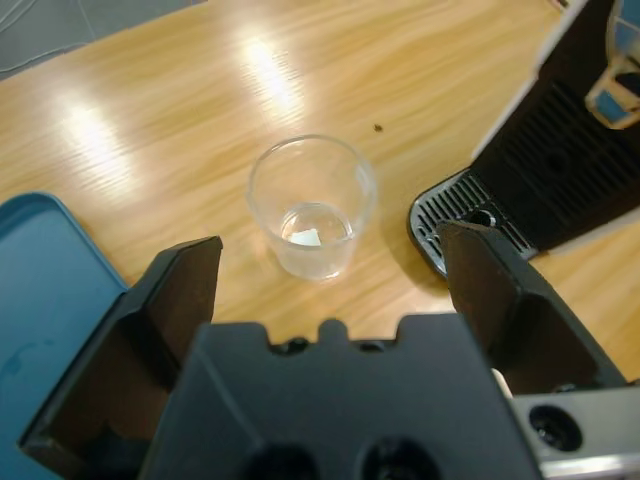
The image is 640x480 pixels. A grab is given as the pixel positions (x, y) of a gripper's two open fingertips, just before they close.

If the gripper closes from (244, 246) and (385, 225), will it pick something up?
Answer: Yes

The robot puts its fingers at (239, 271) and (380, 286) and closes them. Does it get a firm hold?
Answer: No

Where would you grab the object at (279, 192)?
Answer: [[241, 209], [383, 211]]

